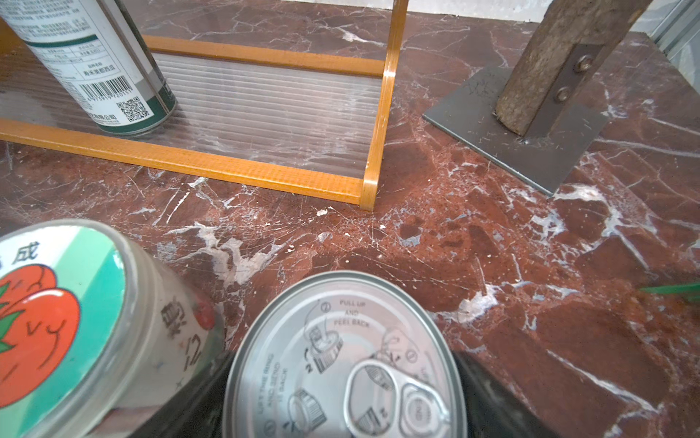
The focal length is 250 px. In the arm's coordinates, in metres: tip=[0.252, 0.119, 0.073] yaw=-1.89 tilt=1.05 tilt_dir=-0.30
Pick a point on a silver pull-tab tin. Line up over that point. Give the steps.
Silver pull-tab tin: pixel (341, 360)
Spot straight below the gripper: (343, 361)
Offset right in the picture ≈ -0.001 m
Offset up in the picture ≈ 0.000 m
Picture right, in the arm's axes = (cos(yaw), sin(yaw)) = (cos(-1.89), sin(-1.89)) = (-0.314, -0.949)
Picture up, in the arm's axes = (-sin(yaw), cos(yaw)) = (0.949, -0.314)
Move = offset right * picture right + offset up * picture up = -0.001 * (-0.314, -0.949) + 0.000 * (0.949, -0.314) = (0.000, 0.001) m
Target = tip + move = (0.252, 0.119) + (0.000, 0.001) = (0.252, 0.120) m
Distance to move = sqrt(0.000^2 + 0.001^2) = 0.001 m
Already lined up (within 0.02 m)? 0.001 < 0.02, so yes
